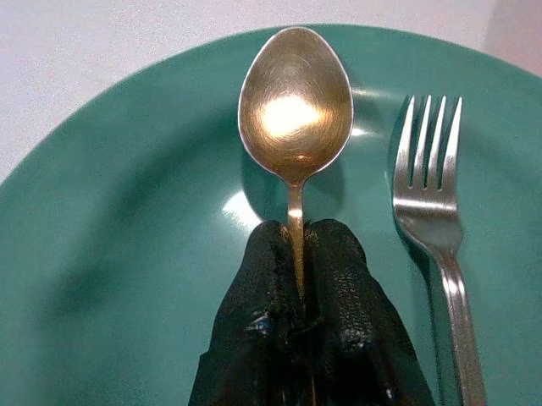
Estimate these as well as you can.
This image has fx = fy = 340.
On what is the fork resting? A green plate
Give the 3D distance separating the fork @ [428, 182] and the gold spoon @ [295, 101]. About 53 mm.
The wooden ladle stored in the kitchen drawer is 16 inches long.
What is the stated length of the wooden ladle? 16 inches
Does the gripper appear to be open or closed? Closed around the spoon's handle
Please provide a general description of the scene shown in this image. Two black gripper fingers extend from the bottom of the view around the handle of a gold-toned spoon. A silver fork lies to the right of the spoon, and both utensils are over a green plate. A pale surface is visible beyond the rim of the plate.
